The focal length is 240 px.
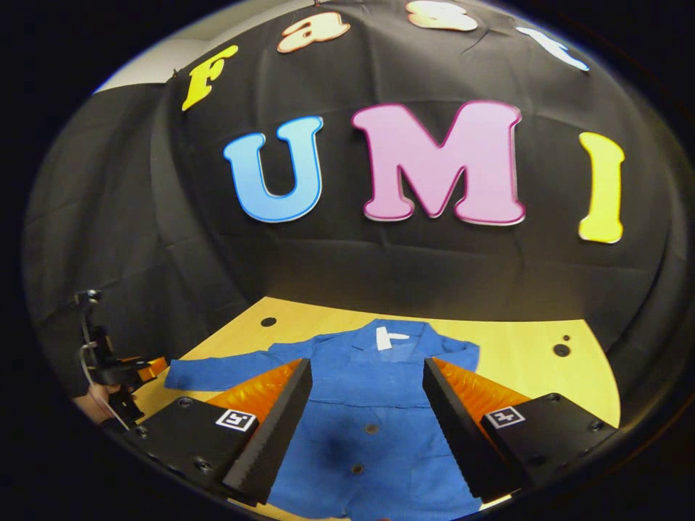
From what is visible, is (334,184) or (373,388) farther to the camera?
(334,184)

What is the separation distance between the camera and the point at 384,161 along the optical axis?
0.460 metres

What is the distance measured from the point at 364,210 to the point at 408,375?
43.8 centimetres

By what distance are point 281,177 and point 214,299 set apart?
56.8 cm

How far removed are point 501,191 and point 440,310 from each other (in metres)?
0.394

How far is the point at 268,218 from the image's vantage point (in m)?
0.624

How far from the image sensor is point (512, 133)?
313mm

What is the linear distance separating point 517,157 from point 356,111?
0.368 m

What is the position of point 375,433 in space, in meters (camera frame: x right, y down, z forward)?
(0.042, 0.341, 0.290)

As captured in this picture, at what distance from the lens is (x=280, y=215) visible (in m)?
0.612

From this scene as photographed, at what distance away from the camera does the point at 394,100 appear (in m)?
0.378

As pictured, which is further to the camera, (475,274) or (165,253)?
(165,253)

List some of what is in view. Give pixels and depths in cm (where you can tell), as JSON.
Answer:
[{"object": "blue button-up garment", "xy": [367, 426], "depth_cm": 30.8}, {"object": "yellow wooden table", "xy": [525, 347], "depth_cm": 41.3}, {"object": "tabletop", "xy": [559, 350]}]

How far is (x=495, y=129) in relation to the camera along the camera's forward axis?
12.81 inches

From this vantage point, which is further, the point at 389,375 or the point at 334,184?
the point at 334,184

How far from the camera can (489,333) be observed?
50.6 cm

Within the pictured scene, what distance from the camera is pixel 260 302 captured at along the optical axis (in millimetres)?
826

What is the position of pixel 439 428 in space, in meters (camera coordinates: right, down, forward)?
(0.156, 0.335, 0.275)
